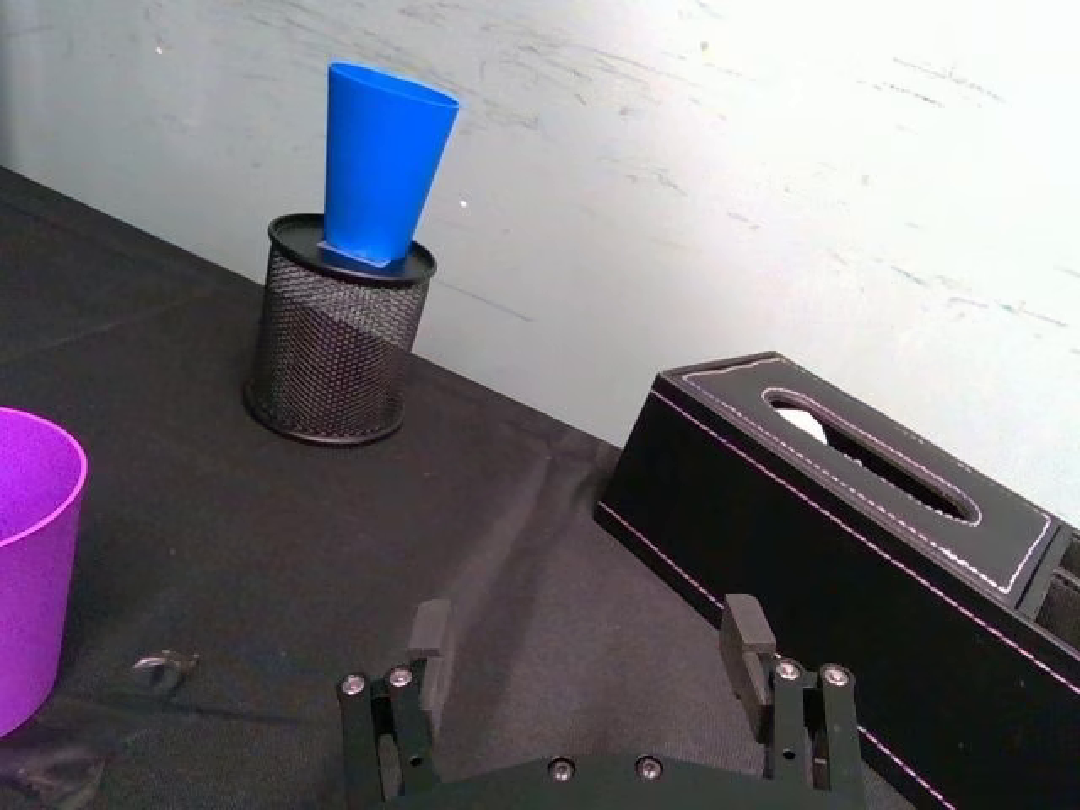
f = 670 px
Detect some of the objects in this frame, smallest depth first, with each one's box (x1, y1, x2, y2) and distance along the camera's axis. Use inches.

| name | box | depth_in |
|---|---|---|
| black leather tissue box | [596, 354, 1080, 810] | 9.7 |
| blue plastic cup | [324, 62, 459, 267] | 11.9 |
| black mesh pen holder | [245, 214, 435, 446] | 12.6 |

